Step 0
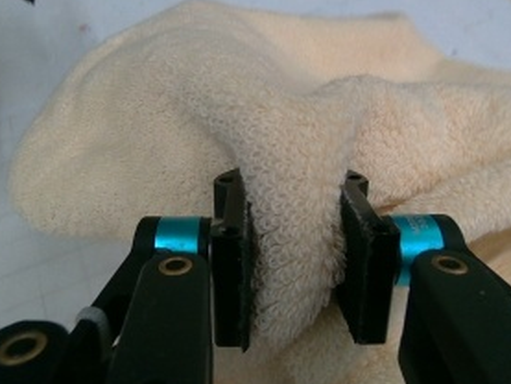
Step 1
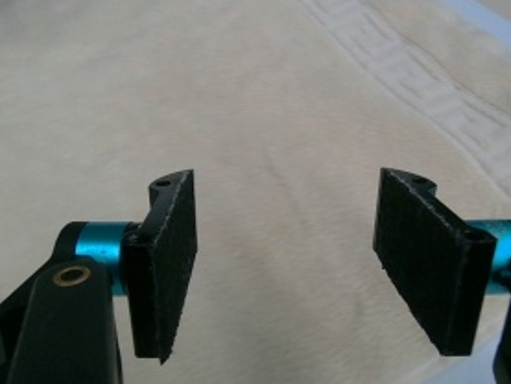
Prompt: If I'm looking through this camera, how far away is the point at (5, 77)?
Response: about 0.244 m

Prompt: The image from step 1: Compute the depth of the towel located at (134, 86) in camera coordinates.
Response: about 0.240 m

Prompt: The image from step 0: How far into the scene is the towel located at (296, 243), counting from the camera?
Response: about 0.095 m

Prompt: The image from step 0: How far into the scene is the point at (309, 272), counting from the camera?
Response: about 0.094 m

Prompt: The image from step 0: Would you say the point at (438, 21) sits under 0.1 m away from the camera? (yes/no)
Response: no

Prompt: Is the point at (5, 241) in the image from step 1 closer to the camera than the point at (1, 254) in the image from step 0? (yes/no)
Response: yes

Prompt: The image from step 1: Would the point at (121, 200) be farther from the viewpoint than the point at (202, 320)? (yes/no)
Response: yes

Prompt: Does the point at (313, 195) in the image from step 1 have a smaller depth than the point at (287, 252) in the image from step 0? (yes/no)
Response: no

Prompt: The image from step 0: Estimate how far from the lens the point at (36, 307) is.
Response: about 0.213 m

